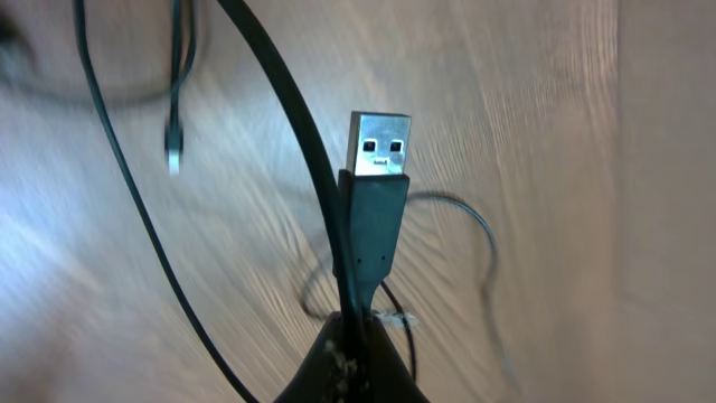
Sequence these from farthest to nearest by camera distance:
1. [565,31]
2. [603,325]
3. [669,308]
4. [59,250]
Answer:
[603,325] → [669,308] → [565,31] → [59,250]

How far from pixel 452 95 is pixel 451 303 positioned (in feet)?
0.805

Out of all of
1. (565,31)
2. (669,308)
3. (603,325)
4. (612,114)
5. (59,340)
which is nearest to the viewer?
(59,340)

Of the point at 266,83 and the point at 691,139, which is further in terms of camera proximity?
the point at 691,139

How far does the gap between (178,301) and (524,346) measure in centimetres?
46.5

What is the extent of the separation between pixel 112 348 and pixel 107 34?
0.256m

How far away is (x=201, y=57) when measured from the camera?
0.841 ft

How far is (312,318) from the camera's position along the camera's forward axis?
1.233 feet

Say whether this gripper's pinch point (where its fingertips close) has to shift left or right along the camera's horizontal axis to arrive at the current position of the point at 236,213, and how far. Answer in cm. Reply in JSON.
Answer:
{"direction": "left", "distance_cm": 10.2}

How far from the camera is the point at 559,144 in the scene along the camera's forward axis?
0.402m

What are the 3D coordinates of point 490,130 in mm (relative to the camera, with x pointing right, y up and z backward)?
(132, 72, -363)

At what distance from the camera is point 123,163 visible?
0.867ft

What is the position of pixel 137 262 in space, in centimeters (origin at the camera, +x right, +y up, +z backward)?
(-18.1, -4.9, -29.4)

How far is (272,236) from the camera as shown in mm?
326

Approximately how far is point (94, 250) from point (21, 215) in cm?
5.0

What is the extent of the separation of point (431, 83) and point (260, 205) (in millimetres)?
185

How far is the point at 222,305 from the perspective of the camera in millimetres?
335

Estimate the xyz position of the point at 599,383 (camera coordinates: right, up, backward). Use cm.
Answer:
(43.1, -32.4, -64.6)

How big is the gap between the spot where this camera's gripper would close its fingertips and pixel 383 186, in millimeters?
39

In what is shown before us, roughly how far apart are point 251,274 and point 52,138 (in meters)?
0.179

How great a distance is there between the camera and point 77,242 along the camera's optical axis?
0.897 ft

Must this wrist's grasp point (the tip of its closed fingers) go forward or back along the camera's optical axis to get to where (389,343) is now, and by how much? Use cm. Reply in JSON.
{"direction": "back", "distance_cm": 2.1}

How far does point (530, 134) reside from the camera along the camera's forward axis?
15.08 inches

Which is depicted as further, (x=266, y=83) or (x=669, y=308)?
(x=669, y=308)

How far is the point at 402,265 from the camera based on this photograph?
0.390 meters

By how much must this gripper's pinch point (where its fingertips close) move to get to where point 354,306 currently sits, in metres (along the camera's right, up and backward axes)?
(0.000, 0.010, 0.010)

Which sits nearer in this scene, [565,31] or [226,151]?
[226,151]
